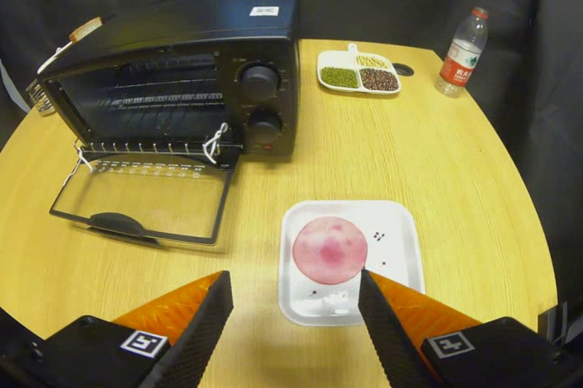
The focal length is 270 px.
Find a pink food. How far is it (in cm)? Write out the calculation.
Location: (329, 250)
Edge pixels: (292, 250), (367, 250)
Span in pixels = 367 - 292 = 75 px
Real span ~ 8.3 cm
Distance from the camera = focal length * real span / span in pixels = 270 * 8.3 / 75 = 29.9 cm
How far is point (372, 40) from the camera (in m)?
0.651
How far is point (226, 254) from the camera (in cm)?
27.4
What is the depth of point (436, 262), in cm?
26.0
